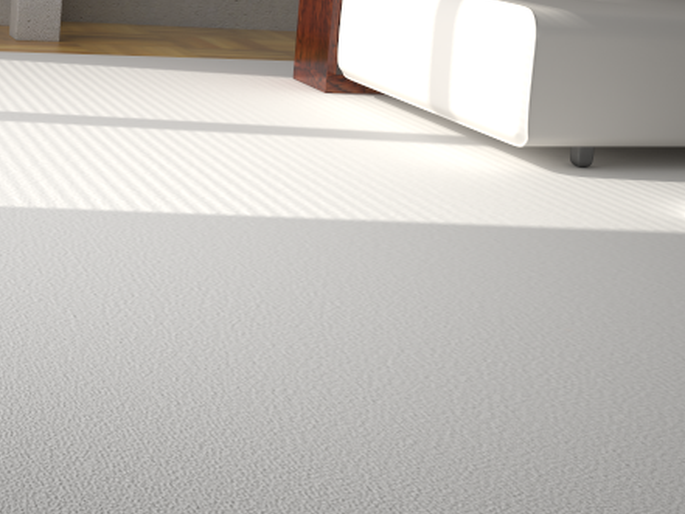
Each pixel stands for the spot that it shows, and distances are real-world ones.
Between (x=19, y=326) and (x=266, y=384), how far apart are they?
1.64 ft

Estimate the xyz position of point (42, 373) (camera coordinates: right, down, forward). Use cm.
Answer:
(-48, 18, 235)

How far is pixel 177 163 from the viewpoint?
407 centimetres

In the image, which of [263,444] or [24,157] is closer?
[263,444]

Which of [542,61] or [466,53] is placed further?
[466,53]

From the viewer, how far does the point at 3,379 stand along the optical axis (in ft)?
7.60

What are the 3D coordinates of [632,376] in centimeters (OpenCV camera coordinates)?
(52, 22, 250)

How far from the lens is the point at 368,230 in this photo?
3.44 metres

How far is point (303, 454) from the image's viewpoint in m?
2.09

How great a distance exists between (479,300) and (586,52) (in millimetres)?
1605

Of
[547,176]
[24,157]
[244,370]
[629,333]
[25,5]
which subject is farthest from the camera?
[25,5]

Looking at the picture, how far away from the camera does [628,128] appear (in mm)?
4389

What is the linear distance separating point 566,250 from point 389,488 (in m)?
1.50

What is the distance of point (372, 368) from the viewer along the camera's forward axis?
2463 millimetres

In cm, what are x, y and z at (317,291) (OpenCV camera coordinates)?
(-5, 7, 290)

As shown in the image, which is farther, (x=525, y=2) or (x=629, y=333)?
(x=525, y=2)

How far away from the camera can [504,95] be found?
4324 millimetres

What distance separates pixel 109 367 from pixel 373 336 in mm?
504

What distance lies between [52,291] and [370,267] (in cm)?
70

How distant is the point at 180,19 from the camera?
7829 mm

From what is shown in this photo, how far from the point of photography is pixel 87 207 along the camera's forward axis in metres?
3.48

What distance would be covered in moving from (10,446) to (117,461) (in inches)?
6.2

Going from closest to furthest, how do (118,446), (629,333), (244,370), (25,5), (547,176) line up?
(118,446), (244,370), (629,333), (547,176), (25,5)
